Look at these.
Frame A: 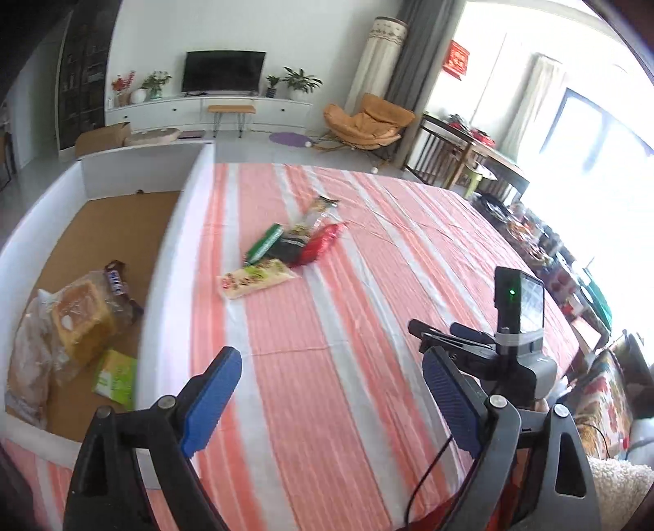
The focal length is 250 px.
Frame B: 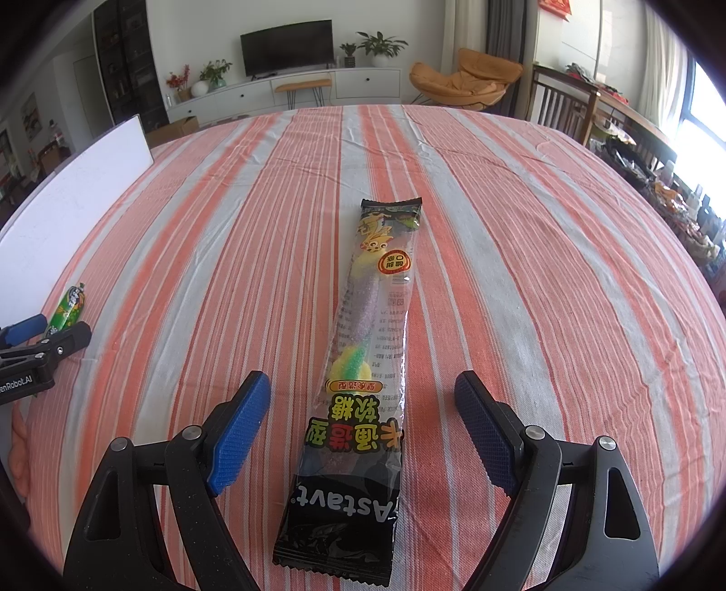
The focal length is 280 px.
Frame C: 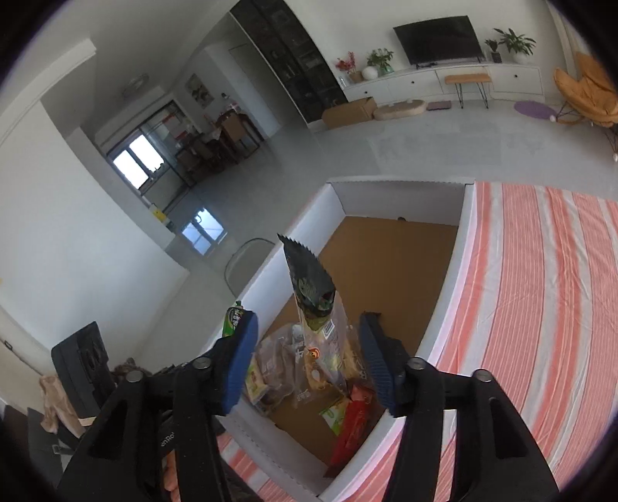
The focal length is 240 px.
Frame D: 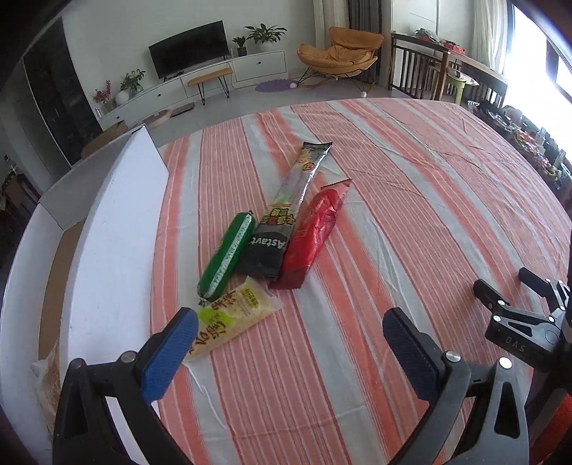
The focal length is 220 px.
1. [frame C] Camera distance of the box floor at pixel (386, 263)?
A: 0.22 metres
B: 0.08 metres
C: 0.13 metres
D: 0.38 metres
D: 0.38 metres
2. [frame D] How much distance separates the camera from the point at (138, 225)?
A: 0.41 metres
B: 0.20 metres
B: 0.20 metres
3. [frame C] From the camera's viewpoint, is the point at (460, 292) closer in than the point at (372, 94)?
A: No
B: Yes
B: Yes
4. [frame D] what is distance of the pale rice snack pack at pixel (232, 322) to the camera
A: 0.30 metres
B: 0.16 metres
B: 0.16 metres
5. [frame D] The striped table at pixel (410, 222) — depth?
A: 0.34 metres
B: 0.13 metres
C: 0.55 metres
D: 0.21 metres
D: 0.21 metres
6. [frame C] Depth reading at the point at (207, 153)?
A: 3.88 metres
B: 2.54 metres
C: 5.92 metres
A: 3.88 metres
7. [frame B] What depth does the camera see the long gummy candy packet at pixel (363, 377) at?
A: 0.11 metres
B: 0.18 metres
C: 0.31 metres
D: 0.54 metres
A: 0.11 metres
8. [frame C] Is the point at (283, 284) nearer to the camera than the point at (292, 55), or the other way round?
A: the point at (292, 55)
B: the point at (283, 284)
B: the point at (283, 284)
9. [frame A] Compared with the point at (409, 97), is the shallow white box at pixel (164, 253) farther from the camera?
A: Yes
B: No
B: No
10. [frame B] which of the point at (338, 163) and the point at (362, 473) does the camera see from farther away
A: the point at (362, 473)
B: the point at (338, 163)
B: the point at (338, 163)
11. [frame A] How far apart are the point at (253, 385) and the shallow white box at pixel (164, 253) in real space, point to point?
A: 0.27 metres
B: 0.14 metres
B: 0.14 metres
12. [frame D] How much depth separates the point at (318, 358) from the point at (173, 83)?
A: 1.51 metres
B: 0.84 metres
A: 1.51 metres
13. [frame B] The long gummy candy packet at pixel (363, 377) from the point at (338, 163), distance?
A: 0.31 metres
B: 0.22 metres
B: 0.22 metres
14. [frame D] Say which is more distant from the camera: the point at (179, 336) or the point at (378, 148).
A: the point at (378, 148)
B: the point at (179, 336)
A: the point at (378, 148)
